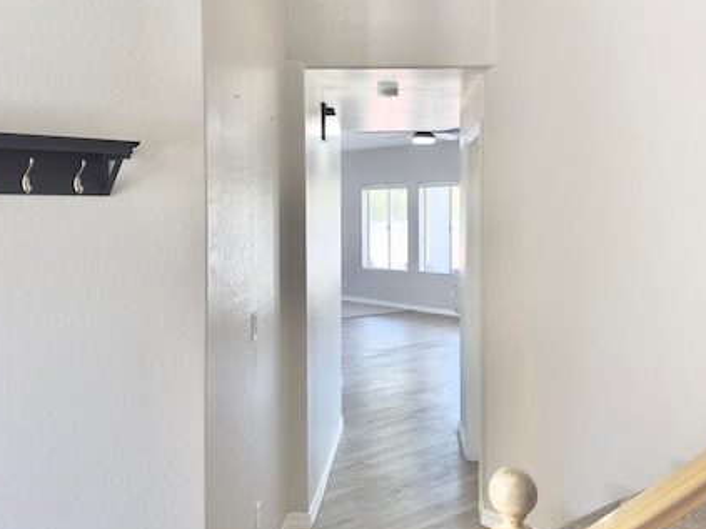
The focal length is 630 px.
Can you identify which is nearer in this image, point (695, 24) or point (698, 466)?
point (698, 466)

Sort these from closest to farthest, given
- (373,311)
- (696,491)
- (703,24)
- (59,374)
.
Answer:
(696,491), (59,374), (703,24), (373,311)

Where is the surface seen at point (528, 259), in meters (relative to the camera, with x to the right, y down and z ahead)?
(0.85, -0.03, 3.02)

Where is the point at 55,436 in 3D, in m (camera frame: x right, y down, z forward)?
(-0.81, 0.47, 1.80)

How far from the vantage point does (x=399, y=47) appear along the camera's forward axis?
123 inches

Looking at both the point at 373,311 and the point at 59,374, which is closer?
the point at 59,374

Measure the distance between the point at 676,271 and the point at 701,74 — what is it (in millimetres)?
797

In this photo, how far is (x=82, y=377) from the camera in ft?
6.02

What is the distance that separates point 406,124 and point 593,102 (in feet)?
8.20

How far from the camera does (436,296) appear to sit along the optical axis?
1034 cm

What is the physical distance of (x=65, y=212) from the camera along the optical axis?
1.78 metres

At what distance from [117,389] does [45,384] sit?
191 mm

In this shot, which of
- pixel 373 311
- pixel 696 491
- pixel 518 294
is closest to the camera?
pixel 696 491

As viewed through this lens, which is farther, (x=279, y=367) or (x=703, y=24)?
(x=279, y=367)

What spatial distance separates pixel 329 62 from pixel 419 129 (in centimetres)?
238

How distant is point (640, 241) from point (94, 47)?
219cm

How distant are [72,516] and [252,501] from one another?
900mm

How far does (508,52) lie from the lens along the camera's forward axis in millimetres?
3046

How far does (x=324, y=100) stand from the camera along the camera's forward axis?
12.7 feet

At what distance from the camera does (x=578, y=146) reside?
9.17ft

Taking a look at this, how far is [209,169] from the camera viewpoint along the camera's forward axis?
202cm

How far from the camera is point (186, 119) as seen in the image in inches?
76.6

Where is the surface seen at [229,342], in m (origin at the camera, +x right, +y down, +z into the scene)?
(-0.43, 0.27, 2.26)
